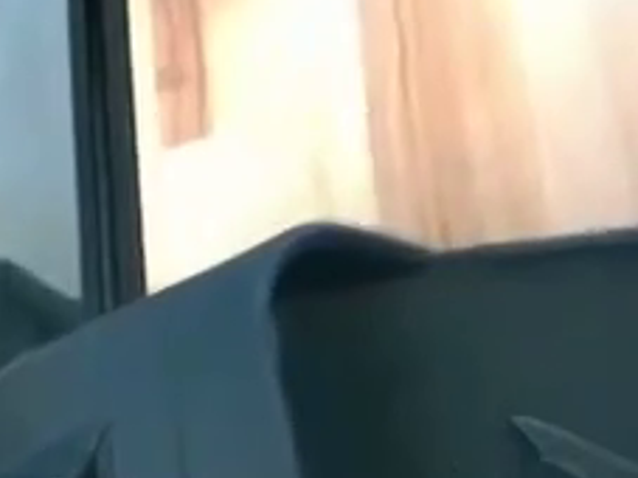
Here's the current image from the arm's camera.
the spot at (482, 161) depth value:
18.7 centimeters
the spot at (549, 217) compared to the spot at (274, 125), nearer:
the spot at (549, 217)
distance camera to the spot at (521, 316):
15.8 centimeters
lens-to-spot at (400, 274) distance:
16.4 centimeters
